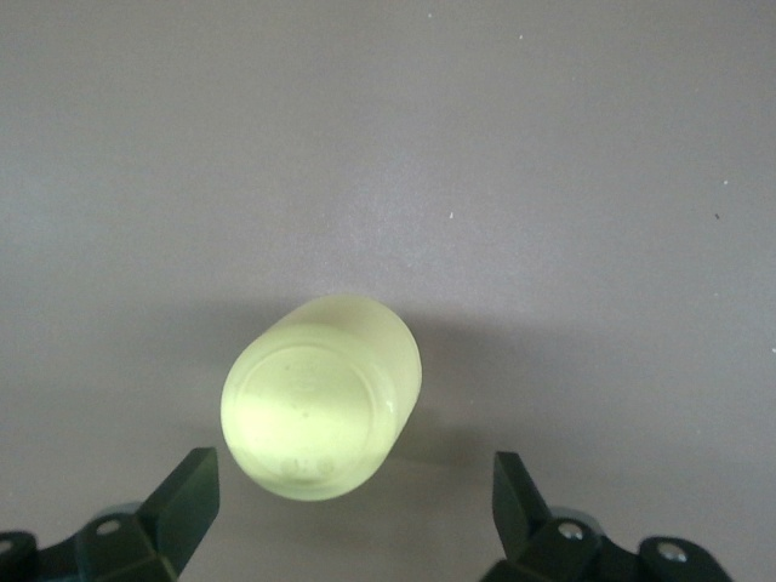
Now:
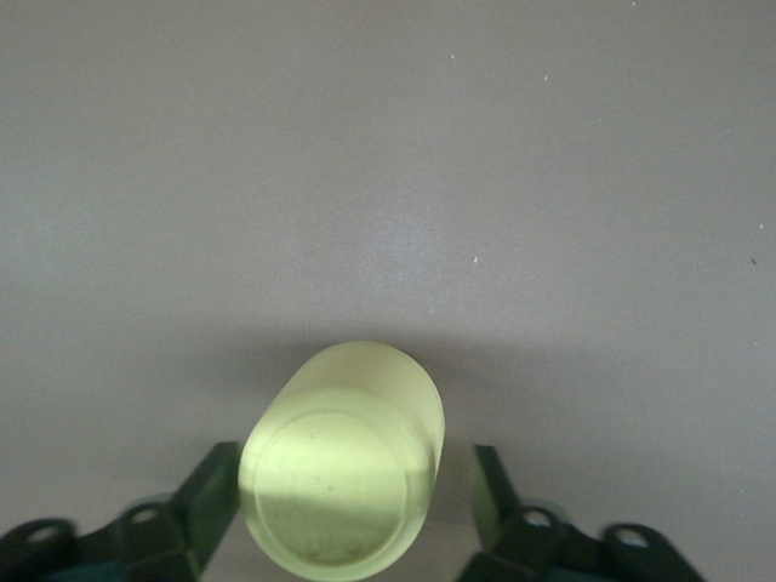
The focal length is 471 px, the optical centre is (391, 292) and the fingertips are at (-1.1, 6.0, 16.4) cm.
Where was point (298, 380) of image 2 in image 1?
[280, 323]
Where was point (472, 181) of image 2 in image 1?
[448, 139]
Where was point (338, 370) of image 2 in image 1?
[317, 315]
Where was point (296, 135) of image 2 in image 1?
[278, 95]
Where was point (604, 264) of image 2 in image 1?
[575, 220]
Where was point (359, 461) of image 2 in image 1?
[331, 391]
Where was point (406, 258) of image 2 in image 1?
[385, 214]
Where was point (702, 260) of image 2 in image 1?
[669, 215]
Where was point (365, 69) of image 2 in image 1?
[344, 29]
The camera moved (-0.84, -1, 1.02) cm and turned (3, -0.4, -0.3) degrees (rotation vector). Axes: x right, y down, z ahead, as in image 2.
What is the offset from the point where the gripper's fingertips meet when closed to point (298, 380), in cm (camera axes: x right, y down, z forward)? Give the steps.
Same point in image 1: (280, 323)
Lens distortion: small
Without the rotation = (280, 323) rotated by (-3, 0.4, 0.3) degrees = (283, 347)
Disparity in y = 347 - 380 = -33 px
Pixels from centre = 347 - 292 = 55 px
Depth = (focal length * move down - pixels from centre * move ahead) / disparity = (471 * (-1) - 55 * 1.02) / (-33) = (-471 - 56.1) / (-33) = -527.1 / (-33) = 16.0 cm
Right of the camera = (x - centre x) * depth / focal length = (298 - 391) * 16.0 / 471 = -3.2 cm
Down from the camera = (y - centre y) * depth / focal length = (380 - 292) * 16.0 / 471 = 3.0 cm
Offset = (right, down, depth) - fingertips = (-3.2, 3.0, 16.0) - (-1.1, 6.0, 16.4) = (-2.1, -3.0, -0.4) cm
If I closed now, would that point be between the fingertips? no
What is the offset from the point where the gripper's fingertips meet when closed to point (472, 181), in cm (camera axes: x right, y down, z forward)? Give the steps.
Same point in image 1: (448, 139)
Lens distortion: small
Without the rotation = (448, 139) rotated by (-3, 0.4, 0.3) degrees = (451, 166)
Disparity in x = 451 - 472 = -21 px
Pixels from centre = 451 - 391 = 60 px
Depth = (focal length * move right - pixels from centre * move ahead) / disparity = (471 * (-0.84) - 60 * 1.02) / (-21) = (-395.64 - 61.2) / (-21) = -456.84 / (-21) = 21.8 cm
Right of the camera = (x - centre x) * depth / focal length = (472 - 391) * 21.8 / 471 = 3.7 cm
Down from the camera = (y - centre y) * depth / focal length = (181 - 292) * 21.8 / 471 = -5.1 cm
Offset = (right, down, depth) - fingertips = (3.7, -5.1, 21.8) - (-1.1, 6.0, 16.4) = (4.8, -11.1, 5.4) cm
If I closed now, would that point be between the fingertips? no
